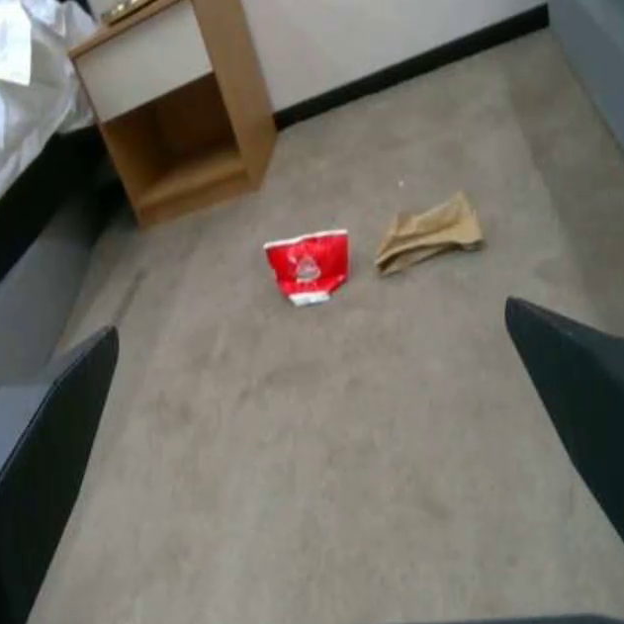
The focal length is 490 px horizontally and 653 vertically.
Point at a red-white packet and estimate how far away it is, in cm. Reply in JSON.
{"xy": [310, 263], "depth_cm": 92.1}
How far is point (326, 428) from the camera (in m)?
0.702
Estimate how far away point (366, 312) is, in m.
0.837
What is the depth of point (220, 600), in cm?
58.9
